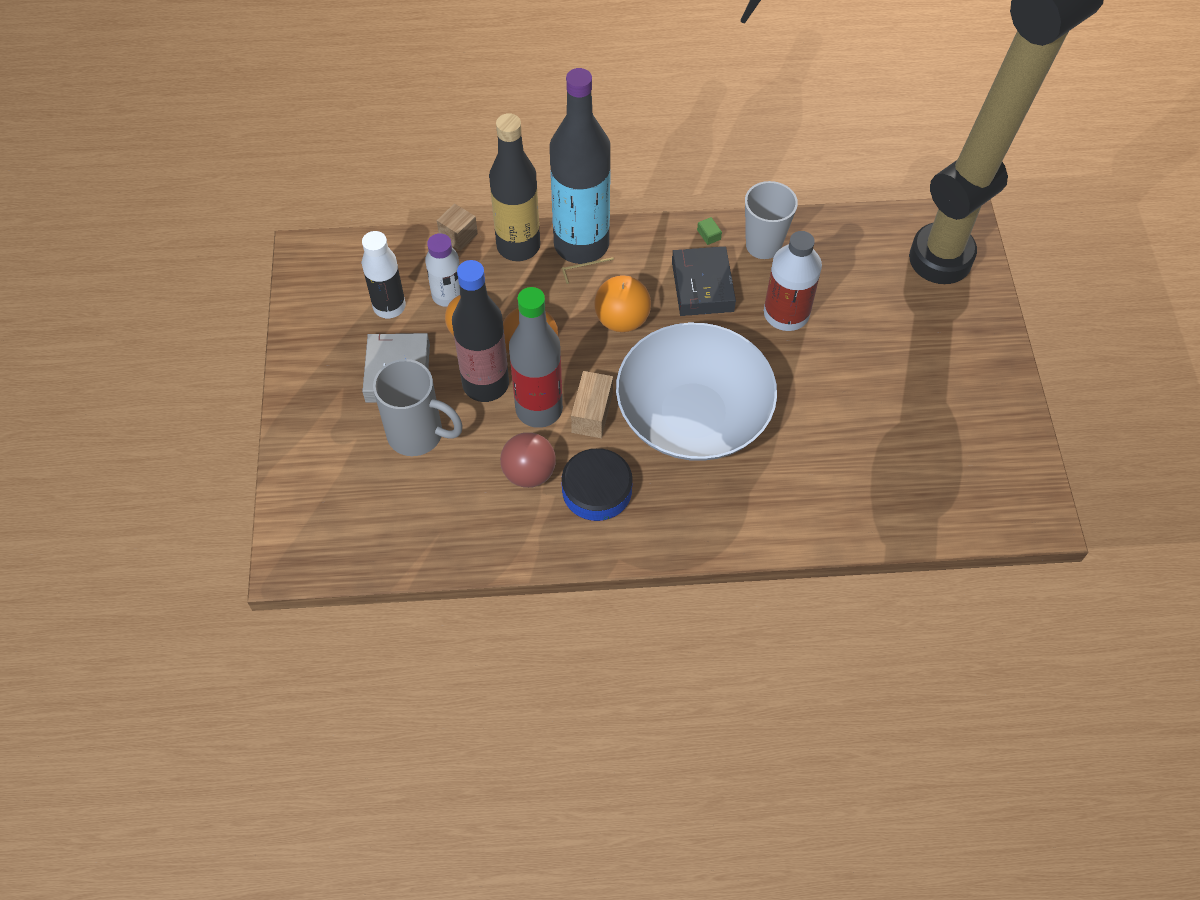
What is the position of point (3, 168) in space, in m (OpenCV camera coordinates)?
(-1.269, -0.599, 2.773)

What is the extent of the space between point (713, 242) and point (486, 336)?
40.6 cm

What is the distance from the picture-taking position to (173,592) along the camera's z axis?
2290mm

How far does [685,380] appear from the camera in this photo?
165.9cm

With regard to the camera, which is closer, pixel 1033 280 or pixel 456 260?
pixel 456 260

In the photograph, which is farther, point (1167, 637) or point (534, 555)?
point (1167, 637)

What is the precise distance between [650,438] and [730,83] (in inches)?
60.99

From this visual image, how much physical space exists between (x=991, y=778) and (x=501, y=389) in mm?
1096

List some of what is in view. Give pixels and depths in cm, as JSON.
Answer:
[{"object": "bottle", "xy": [793, 283], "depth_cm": 161.5}]

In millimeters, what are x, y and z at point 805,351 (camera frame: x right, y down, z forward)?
(266, -128, 1687)

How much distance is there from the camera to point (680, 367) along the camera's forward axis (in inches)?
65.40

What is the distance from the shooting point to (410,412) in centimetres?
152.1

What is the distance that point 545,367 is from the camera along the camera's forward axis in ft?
4.973

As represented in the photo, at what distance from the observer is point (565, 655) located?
2235 millimetres

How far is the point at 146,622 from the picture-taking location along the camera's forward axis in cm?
226.2

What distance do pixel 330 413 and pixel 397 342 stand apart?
0.124 meters

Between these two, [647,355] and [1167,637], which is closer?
[647,355]

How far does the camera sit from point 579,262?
175.4 centimetres
